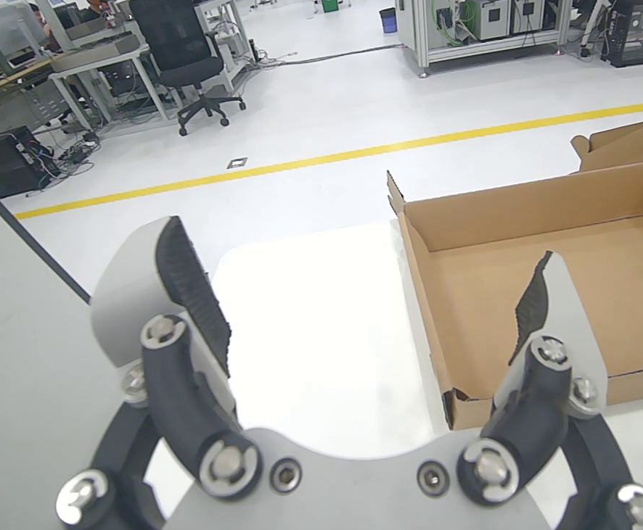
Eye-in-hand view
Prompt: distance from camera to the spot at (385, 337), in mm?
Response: 356mm

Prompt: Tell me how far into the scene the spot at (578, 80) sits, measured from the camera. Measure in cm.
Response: 210.2cm

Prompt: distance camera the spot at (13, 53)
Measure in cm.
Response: 321.7cm

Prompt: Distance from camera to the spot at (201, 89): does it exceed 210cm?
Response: yep

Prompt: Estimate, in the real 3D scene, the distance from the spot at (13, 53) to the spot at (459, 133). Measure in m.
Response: 4.181m

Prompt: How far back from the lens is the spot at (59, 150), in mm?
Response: 3268mm

